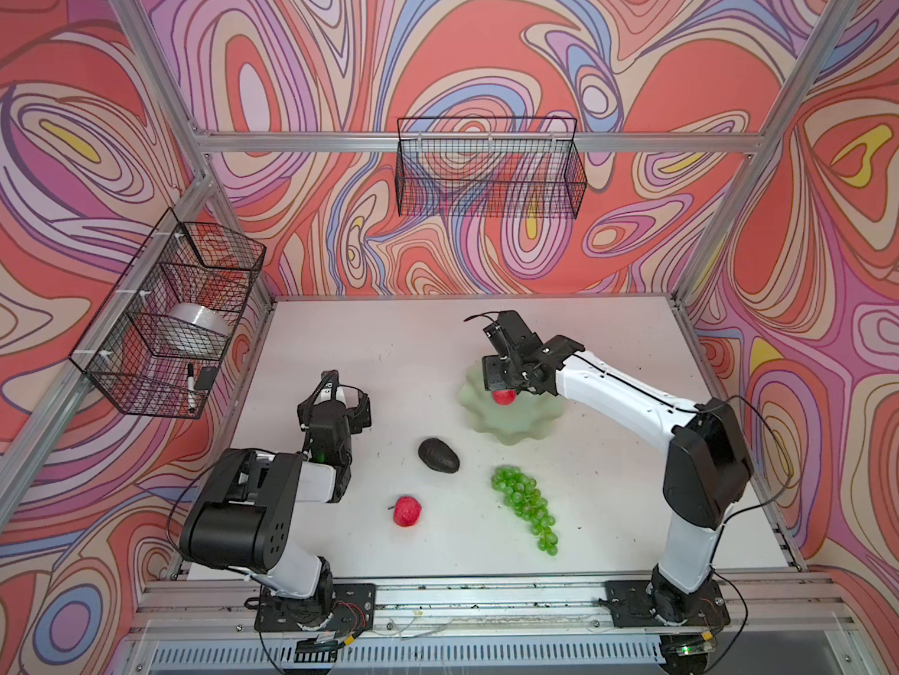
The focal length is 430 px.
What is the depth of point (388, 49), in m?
0.820
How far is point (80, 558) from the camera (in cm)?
63.7
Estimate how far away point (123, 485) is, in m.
0.730
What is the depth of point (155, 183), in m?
0.815
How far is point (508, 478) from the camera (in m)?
0.861
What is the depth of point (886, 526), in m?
0.677
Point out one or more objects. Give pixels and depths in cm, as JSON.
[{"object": "aluminium front rail", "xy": [164, 605], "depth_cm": 75.7}]
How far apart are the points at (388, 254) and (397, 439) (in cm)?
50.1
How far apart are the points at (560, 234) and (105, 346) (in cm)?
98.0
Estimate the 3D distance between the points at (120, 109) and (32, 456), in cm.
56.8
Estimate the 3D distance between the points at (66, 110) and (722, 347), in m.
1.374
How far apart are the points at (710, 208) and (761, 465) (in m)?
0.619
